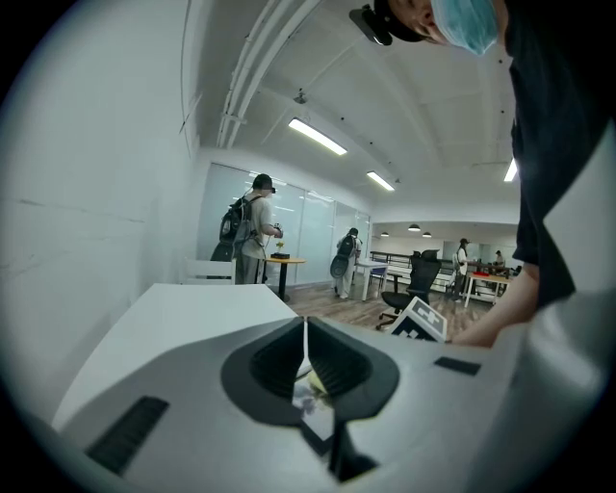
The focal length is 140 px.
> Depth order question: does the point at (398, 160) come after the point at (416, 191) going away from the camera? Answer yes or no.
No.
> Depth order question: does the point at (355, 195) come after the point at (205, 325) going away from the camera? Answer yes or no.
Yes.
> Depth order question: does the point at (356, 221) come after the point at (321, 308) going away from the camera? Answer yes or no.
Yes.
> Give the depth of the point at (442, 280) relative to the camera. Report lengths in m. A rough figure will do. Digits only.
3.6
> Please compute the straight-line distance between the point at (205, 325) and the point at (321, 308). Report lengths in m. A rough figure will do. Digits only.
2.1
